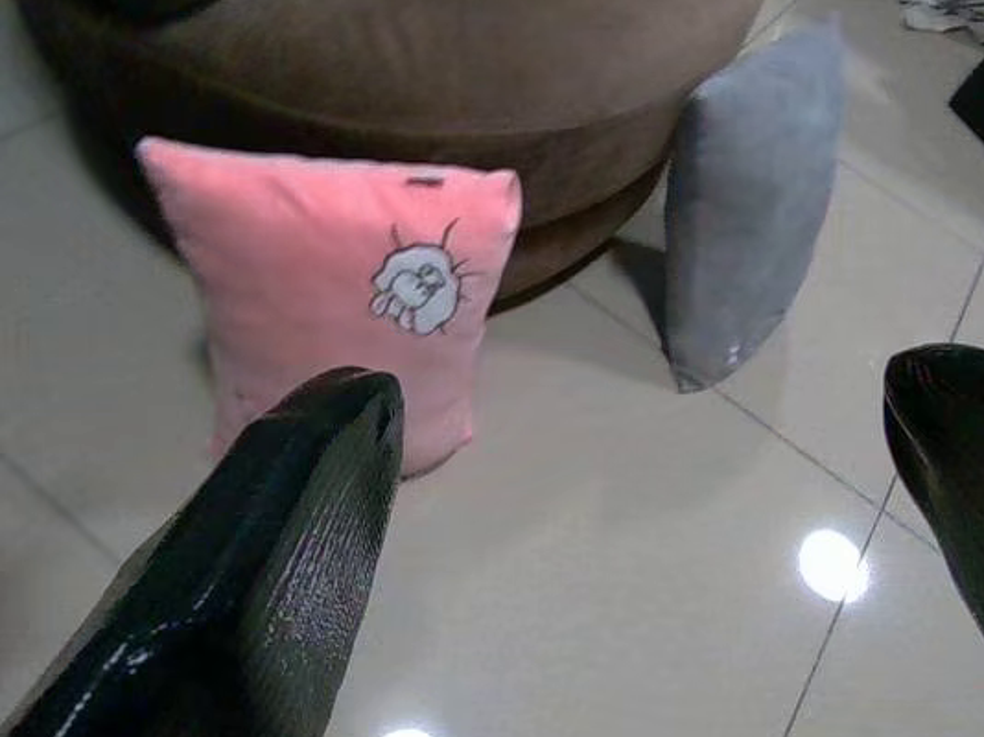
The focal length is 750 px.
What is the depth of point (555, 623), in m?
0.73
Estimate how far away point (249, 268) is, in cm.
53.9
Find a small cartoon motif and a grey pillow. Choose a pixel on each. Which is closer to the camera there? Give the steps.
Small cartoon motif: at (419, 284), depth ≈ 56.9 cm
Grey pillow: at (747, 203), depth ≈ 75.7 cm
Compare the depths: 56.9 < 75.7
Closer to the camera: small cartoon motif
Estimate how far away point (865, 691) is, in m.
0.76
